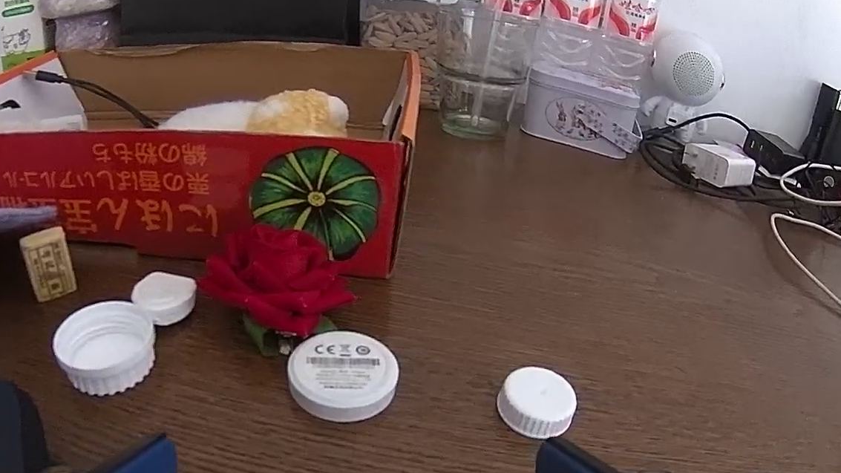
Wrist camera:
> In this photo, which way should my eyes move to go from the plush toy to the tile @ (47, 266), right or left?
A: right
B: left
B
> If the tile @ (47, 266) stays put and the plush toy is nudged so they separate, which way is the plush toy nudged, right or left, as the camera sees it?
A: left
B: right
B
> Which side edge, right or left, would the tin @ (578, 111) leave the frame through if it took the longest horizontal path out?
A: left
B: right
A
